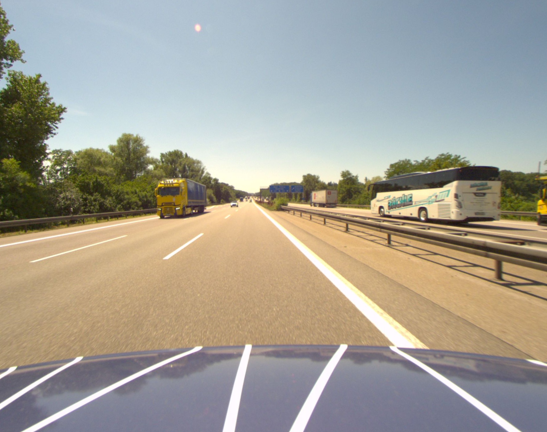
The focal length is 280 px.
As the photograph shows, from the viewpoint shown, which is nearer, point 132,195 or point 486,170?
point 486,170

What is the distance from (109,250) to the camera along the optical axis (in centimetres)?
964

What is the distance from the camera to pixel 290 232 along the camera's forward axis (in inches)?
541

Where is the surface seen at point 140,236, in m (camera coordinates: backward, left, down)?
(-13.62, 6.72, 1.03)

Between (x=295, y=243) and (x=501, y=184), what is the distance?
10.9 m

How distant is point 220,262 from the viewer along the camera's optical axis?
7630mm

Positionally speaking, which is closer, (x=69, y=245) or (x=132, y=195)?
(x=69, y=245)

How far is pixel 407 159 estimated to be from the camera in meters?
59.9

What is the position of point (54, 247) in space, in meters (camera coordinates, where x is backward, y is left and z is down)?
(-10.58, 8.85, 1.28)

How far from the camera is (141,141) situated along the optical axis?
59417 mm

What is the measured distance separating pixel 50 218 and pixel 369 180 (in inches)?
2719

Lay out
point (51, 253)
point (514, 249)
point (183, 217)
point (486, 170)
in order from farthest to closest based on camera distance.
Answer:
1. point (183, 217)
2. point (486, 170)
3. point (514, 249)
4. point (51, 253)

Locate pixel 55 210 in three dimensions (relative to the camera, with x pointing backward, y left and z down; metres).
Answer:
(-21.59, 18.00, -0.43)

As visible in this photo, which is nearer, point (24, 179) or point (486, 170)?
point (486, 170)

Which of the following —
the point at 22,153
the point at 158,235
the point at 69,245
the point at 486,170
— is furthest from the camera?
the point at 22,153

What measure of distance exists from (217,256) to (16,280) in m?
4.82

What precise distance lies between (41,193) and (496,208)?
29.5 m

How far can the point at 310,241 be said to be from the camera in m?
10.9

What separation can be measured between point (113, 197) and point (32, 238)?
1875cm

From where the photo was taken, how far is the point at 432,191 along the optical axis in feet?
62.4

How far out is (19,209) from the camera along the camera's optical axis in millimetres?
17768

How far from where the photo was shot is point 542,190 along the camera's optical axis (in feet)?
47.8

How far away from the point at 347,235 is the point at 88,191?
29188 millimetres
